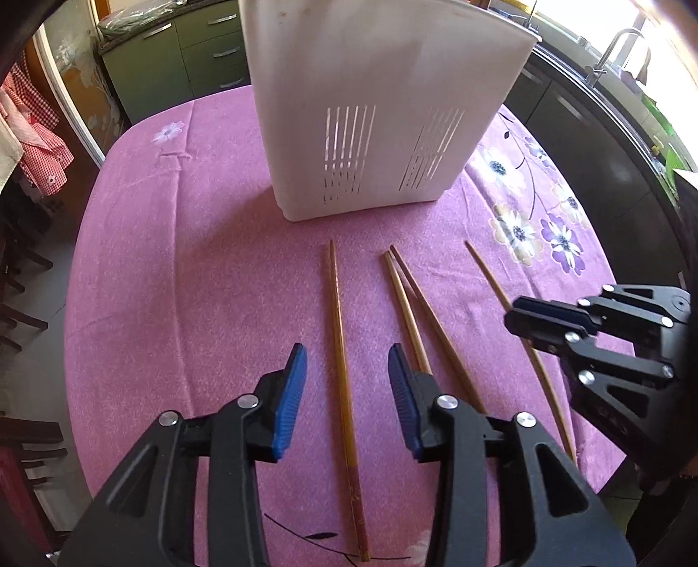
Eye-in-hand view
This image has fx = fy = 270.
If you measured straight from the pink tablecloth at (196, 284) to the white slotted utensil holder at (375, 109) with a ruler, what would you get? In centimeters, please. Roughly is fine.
Looks like 16 cm.
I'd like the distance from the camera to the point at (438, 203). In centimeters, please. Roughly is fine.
Around 21 cm.
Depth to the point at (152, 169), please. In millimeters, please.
It's roughly 204 mm from the lens.
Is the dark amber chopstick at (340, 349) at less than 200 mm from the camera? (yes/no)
Yes.
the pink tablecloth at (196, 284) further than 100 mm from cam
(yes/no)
Yes.
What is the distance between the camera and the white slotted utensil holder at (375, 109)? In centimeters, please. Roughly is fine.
11 cm or so.
